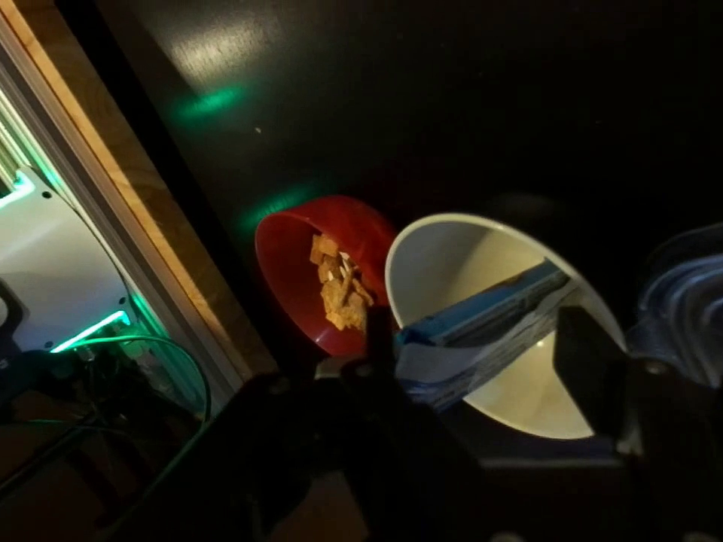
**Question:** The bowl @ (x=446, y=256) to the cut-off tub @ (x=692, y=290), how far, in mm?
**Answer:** 117

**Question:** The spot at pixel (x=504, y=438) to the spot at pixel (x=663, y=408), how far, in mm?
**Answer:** 307

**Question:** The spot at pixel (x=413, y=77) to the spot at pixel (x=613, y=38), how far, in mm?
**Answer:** 94

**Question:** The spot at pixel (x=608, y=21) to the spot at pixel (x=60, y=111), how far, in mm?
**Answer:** 471

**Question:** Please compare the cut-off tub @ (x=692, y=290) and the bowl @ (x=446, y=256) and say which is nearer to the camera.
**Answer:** cut-off tub

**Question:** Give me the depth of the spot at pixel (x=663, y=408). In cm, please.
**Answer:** 10.1

